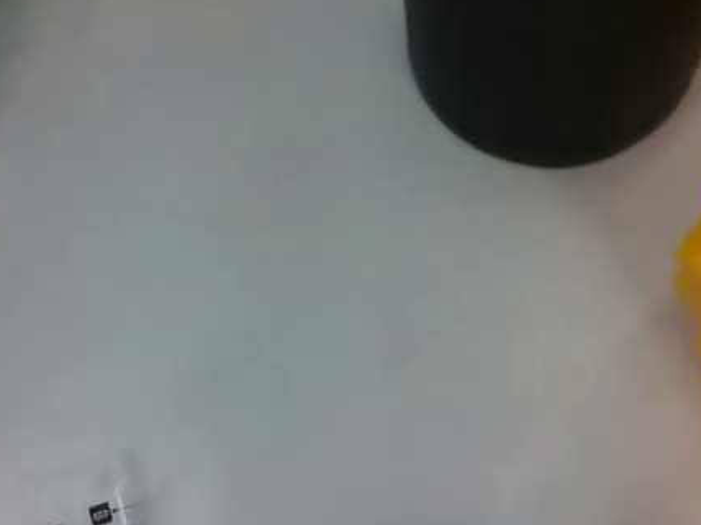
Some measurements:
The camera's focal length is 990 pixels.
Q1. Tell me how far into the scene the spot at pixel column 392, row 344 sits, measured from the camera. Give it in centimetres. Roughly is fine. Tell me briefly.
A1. 26 cm, roughly.

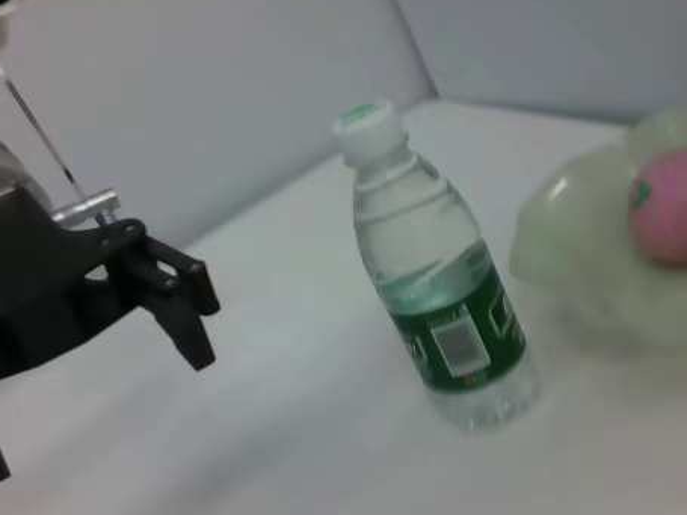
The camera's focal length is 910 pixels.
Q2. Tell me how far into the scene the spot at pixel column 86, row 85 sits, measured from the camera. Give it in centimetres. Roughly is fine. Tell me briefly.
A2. 83 cm, roughly.

